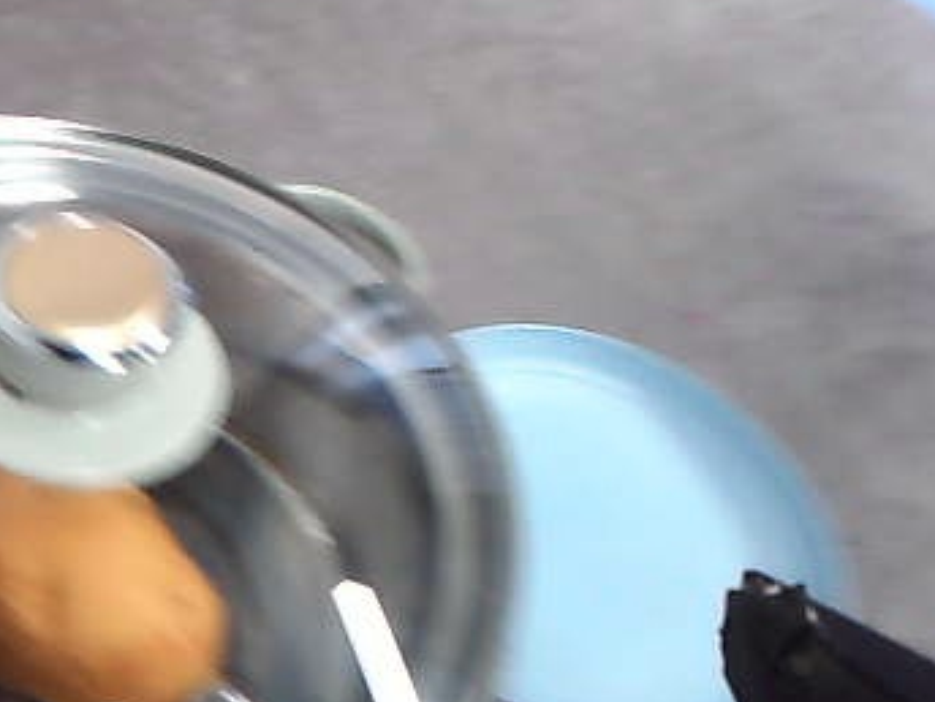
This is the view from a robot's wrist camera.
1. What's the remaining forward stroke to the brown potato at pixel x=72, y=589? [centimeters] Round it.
about 18 centimeters
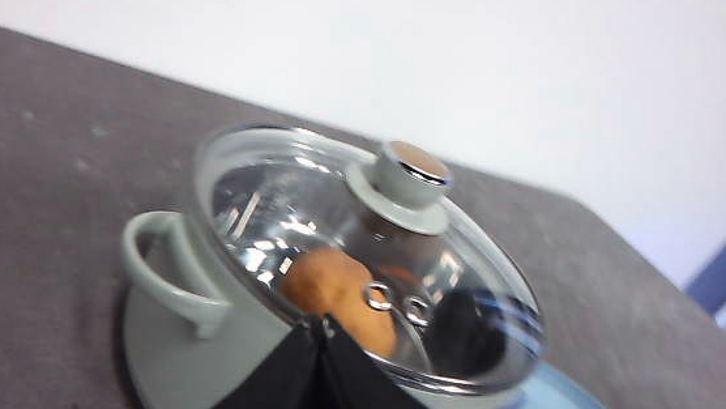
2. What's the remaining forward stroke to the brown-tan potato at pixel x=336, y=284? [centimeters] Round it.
about 22 centimeters
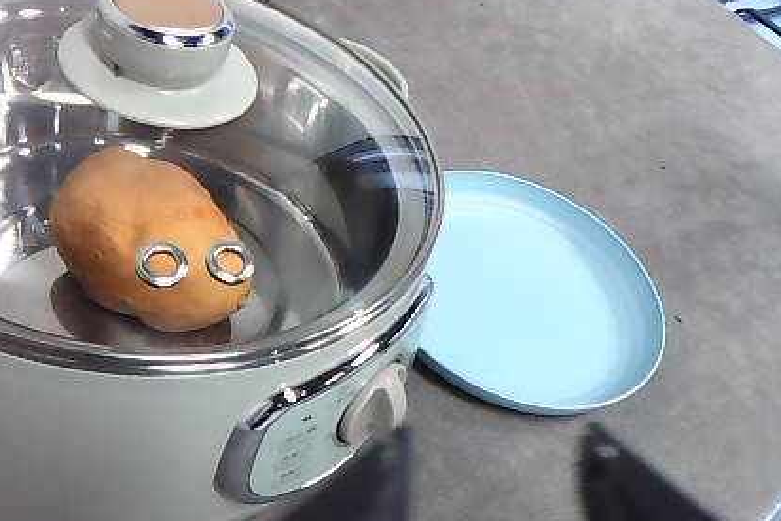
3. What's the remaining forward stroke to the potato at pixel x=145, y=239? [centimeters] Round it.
about 23 centimeters
